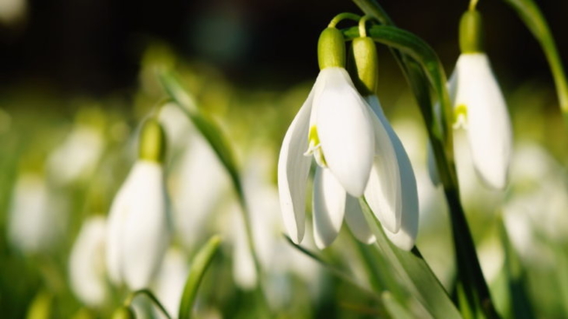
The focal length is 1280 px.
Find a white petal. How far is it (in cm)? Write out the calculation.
Location: (406, 184)
Opposite edges: (378, 99), (411, 249)
Apparent size = sqrt((411 - 378)^2 + (249 - 99)^2) = 154 px
Actual size ≈ 2.1 cm
Depth = focal length * actual size / apparent size = 1280 * 2.1 / 154 = 17.5 cm
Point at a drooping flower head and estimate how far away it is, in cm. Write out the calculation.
Location: (337, 156)
Opposite edges: (330, 27), (333, 239)
Apparent size = sqrt((333 - 330)^2 + (239 - 27)^2) = 212 px
Actual size ≈ 2.9 cm
Depth = focal length * actual size / apparent size = 1280 * 2.9 / 212 = 17.5 cm
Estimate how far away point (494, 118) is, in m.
0.200
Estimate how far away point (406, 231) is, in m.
0.177
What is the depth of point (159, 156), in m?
0.237
